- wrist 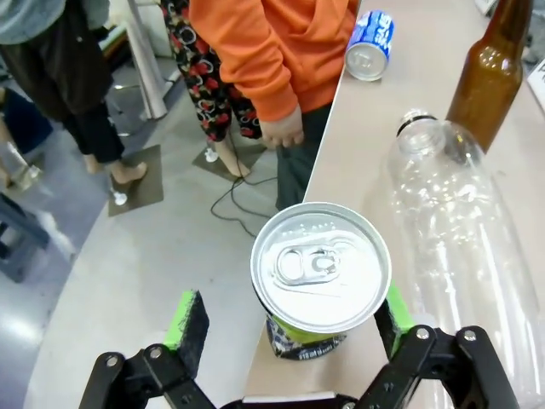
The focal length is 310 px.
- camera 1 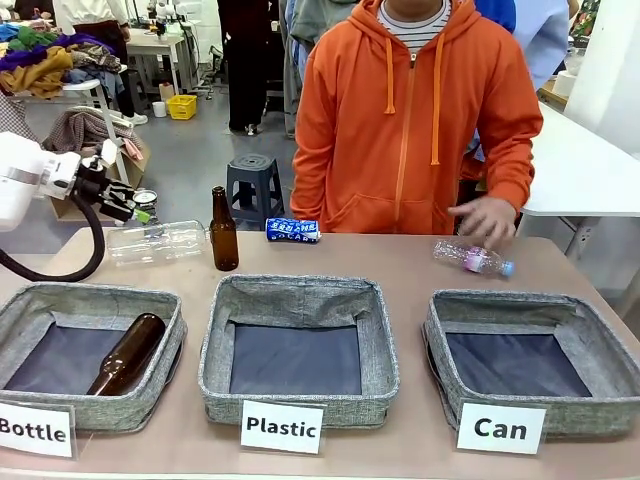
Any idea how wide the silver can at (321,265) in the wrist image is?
0.051 meters

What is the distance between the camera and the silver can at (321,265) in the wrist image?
0.109 meters

